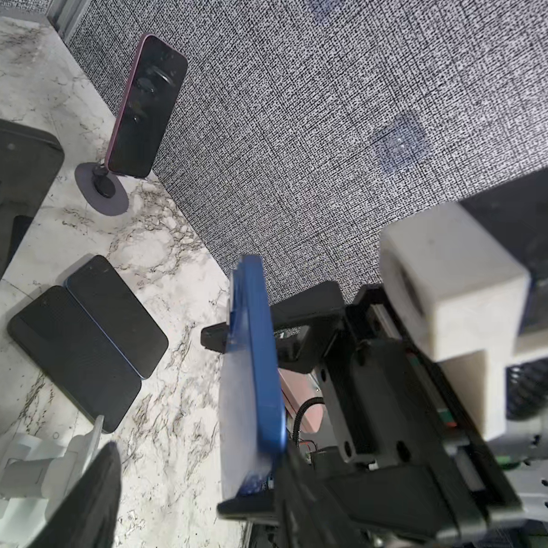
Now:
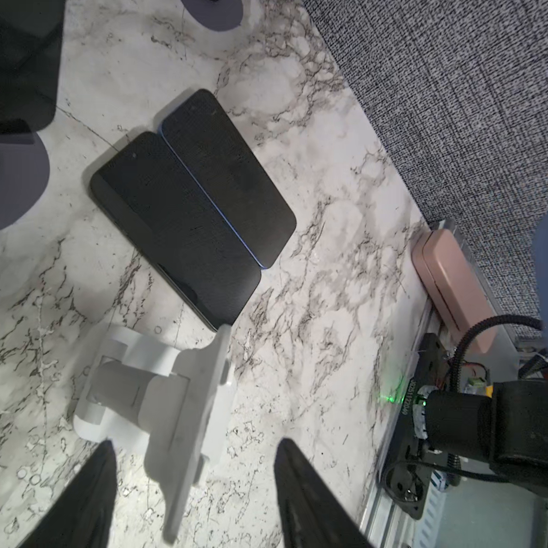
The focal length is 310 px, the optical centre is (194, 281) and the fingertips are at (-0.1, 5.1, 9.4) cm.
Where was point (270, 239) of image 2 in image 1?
[148, 355]
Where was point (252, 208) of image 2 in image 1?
[134, 334]
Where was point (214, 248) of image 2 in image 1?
[104, 365]
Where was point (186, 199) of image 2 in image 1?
[83, 331]
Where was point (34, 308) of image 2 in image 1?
out of view
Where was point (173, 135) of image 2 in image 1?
[75, 287]
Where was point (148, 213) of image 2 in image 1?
[53, 343]
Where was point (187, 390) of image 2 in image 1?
[76, 459]
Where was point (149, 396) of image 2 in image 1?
[49, 471]
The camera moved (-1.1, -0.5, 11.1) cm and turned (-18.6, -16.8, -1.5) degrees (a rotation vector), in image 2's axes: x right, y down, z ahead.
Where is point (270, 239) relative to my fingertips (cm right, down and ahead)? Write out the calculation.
Same point in image 1: (148, 355)
Lens distortion: small
With the camera's turn undone = (148, 355) rotated by (18.6, 16.8, 1.5) degrees = (240, 252)
Disparity in x = 240 - 270 = -30 px
Pixels from centre = 240 - 194 = 46 px
Depth = (focal length * move right - pixels from centre * move ahead) / disparity = (310 * (-1.1) - 46 * 11.1) / (-30) = (-341 - 510.6) / (-30) = -851.6 / (-30) = 28.4 cm
Right of the camera ~ 7.0 cm
Down from the camera ~ -3.6 cm
Offset = (right, down, depth) - fingertips = (7.0, -3.6, 28.4) - (-0.1, 5.1, 9.4) = (7.1, -8.7, 19.0) cm
Is that point where the fingertips would close? no
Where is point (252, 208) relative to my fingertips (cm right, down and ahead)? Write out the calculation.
Same point in image 1: (134, 334)
Lens distortion: small
With the camera's turn undone = (134, 334) rotated by (18.6, 16.8, 1.5) degrees = (227, 231)
Disparity in x = 227 - 252 = -25 px
Pixels from centre = 227 - 194 = 33 px
Depth = (focal length * move right - pixels from centre * move ahead) / disparity = (310 * (-1.1) - 33 * 11.1) / (-25) = (-341 - 366.3) / (-25) = -707.3 / (-25) = 28.3 cm
Right of the camera ~ 5.3 cm
Down from the camera ~ -6.2 cm
Offset = (right, down, depth) - fingertips = (5.3, -6.2, 28.3) - (-0.1, 5.1, 9.4) = (5.4, -11.3, 18.9) cm
Is that point where the fingertips would close? no
